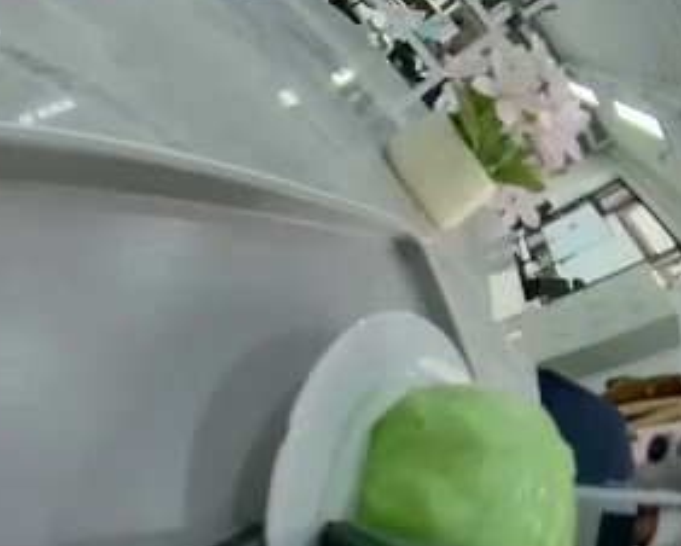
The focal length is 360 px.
nearer of the cabbage at x=469, y=474 and the spot at x=295, y=344: cabbage at x=469, y=474
the spot at x=170, y=49 distance to camera (mm): 215
true distance the cabbage at x=469, y=474 to the spot at x=334, y=44 (mm): 575
sensor-to-spot at x=259, y=382 distance (mm): 127
